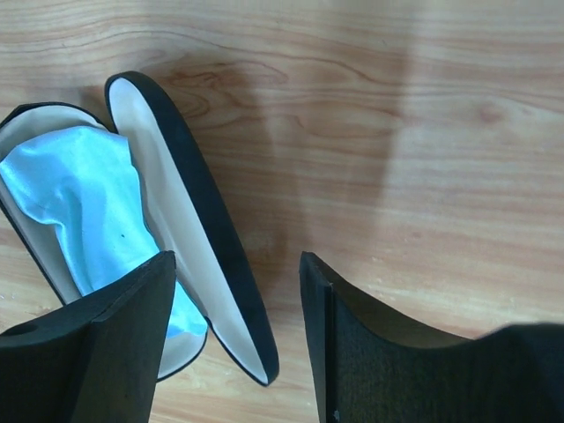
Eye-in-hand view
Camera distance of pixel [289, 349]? 231 mm
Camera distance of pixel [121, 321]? 82 mm
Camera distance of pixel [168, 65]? 163 mm
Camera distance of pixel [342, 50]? 150 mm
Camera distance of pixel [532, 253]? 176 mm
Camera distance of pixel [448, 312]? 198 mm
